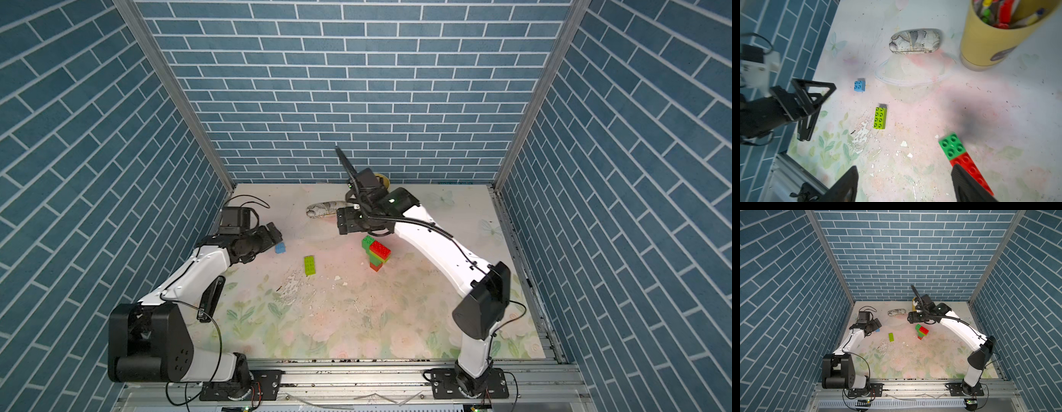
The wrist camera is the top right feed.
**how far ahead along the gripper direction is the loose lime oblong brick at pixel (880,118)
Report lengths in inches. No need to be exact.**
10

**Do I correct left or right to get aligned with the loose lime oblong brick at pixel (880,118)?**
left

